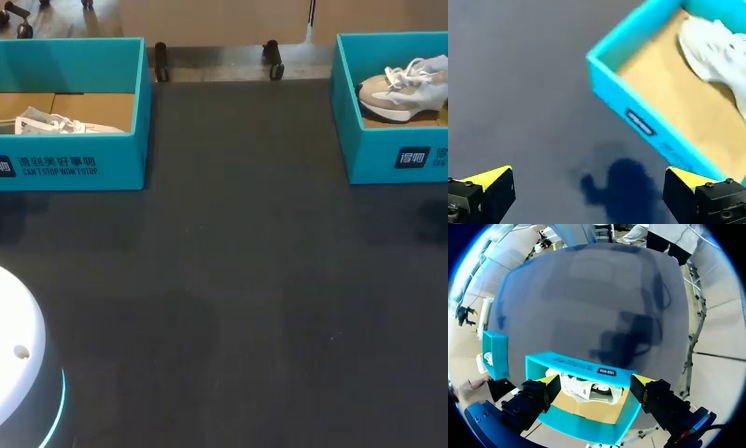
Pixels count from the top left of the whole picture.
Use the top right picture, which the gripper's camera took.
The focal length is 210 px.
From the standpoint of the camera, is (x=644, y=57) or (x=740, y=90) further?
(x=644, y=57)

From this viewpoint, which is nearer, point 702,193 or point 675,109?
point 702,193

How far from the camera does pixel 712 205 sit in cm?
7.1

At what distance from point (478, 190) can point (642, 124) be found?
25.6cm

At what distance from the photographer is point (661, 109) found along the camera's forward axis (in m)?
0.382

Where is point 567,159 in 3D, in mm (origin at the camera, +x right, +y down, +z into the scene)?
(-53, 86, 372)

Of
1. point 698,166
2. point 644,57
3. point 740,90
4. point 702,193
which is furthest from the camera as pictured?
point 644,57

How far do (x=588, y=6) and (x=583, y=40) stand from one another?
9.4cm

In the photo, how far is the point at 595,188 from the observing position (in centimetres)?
36.0

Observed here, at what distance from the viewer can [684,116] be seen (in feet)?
1.239

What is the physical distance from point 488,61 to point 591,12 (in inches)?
10.14

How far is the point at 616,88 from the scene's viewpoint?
27.0 centimetres

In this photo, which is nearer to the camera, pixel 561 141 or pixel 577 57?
pixel 561 141

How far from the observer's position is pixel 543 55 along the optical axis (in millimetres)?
415

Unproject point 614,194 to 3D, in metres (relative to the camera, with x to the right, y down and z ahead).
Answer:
(0.032, 0.148, 0.357)

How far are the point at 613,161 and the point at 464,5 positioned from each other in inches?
22.44

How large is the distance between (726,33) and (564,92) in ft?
1.081

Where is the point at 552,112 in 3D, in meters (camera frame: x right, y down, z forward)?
(-0.083, 0.001, 0.390)

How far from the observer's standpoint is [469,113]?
0.393m

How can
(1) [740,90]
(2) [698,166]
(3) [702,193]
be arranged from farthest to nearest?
(1) [740,90] → (2) [698,166] → (3) [702,193]

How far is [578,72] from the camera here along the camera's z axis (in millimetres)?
405

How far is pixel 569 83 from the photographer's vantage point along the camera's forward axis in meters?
0.400

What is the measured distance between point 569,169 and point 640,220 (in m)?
0.163
